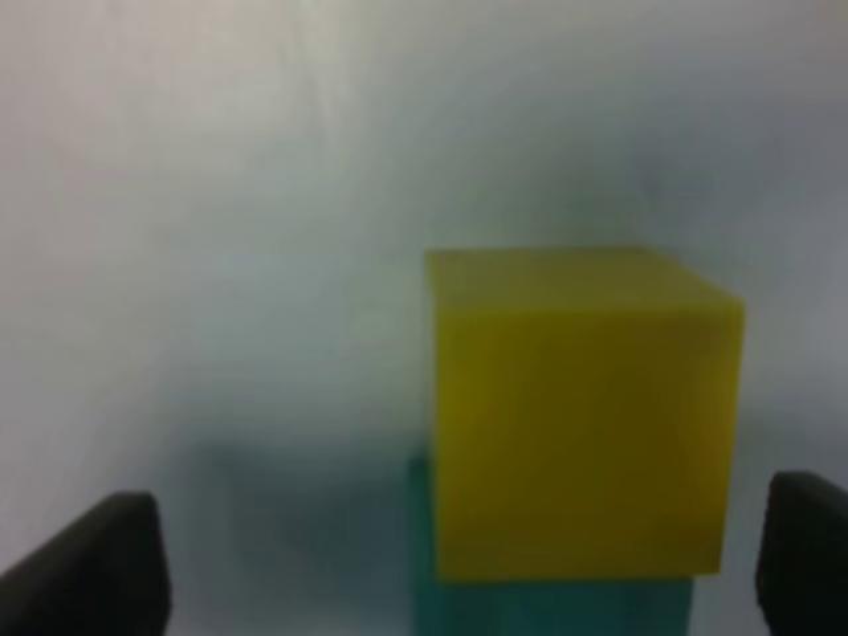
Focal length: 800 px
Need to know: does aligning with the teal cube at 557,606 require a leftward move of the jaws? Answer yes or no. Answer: No.
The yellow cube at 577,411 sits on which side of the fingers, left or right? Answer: right
